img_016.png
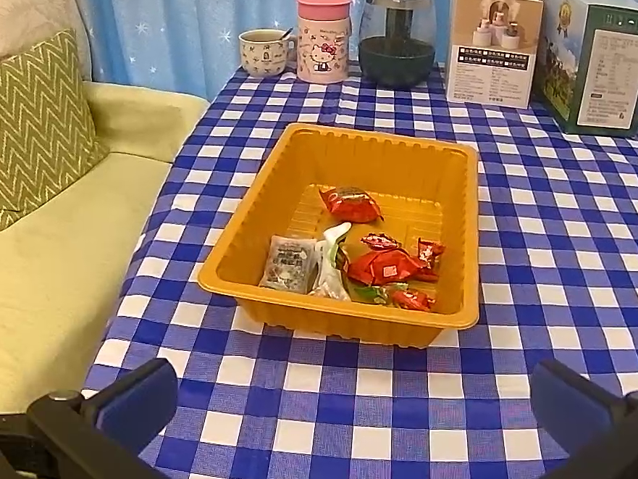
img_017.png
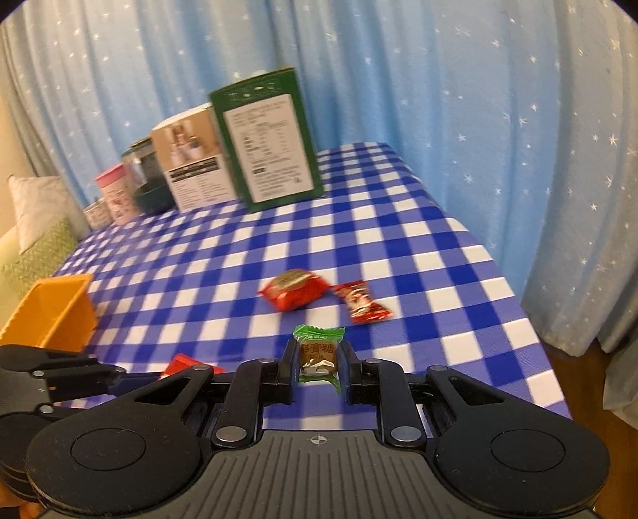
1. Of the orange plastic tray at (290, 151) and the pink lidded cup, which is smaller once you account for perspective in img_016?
The pink lidded cup
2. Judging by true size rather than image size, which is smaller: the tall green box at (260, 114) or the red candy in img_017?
The red candy
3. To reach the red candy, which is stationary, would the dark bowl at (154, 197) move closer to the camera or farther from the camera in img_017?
Closer
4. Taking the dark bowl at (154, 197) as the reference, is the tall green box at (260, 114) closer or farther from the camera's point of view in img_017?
Closer
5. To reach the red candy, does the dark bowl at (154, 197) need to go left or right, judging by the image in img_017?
Right
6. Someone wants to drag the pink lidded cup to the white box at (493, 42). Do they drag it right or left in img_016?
Right
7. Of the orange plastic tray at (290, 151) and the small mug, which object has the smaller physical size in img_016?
The small mug
